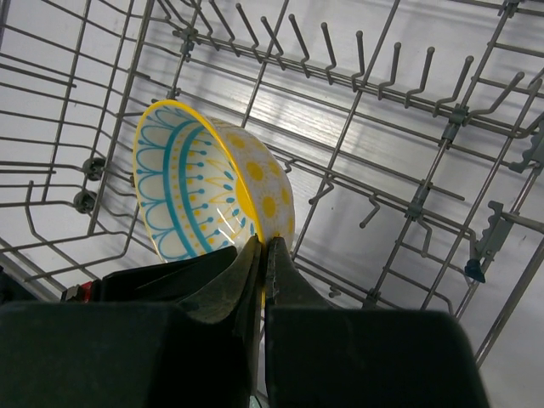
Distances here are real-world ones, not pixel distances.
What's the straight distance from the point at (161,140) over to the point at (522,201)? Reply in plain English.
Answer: ~9.9 inches
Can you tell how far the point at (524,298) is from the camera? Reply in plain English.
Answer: 11.9 inches from the camera.
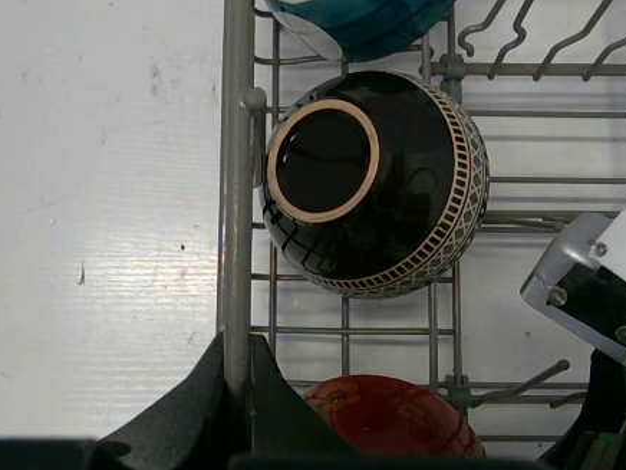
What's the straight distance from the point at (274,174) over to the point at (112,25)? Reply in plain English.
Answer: ~7.9 inches
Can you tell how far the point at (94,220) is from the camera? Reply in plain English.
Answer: 13.6 inches from the camera.
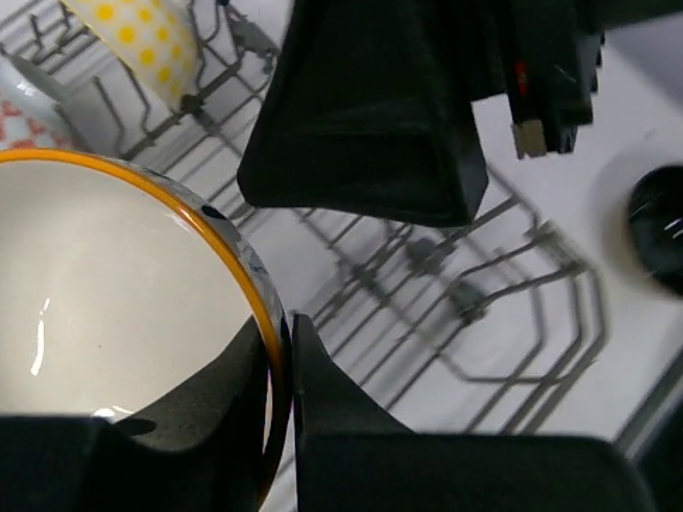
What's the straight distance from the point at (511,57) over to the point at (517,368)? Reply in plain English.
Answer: ~14.2 inches
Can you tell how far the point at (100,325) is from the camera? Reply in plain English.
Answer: 6.4 inches from the camera.
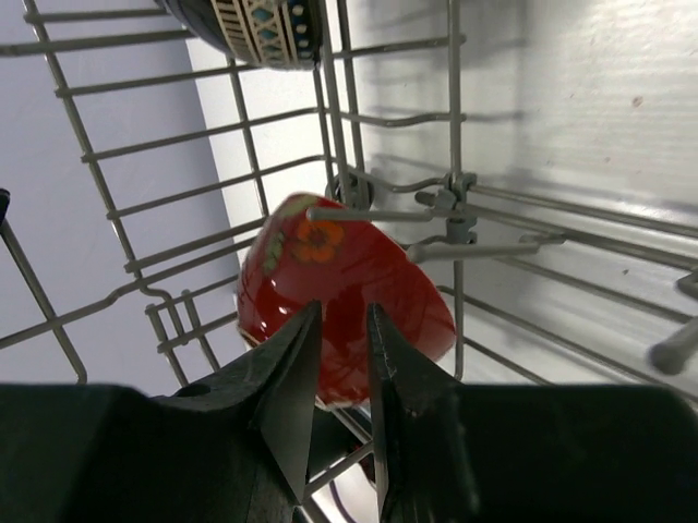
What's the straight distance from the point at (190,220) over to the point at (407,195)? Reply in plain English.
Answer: ~17.2 inches
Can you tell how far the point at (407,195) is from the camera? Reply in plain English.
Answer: 10.7 inches from the camera.
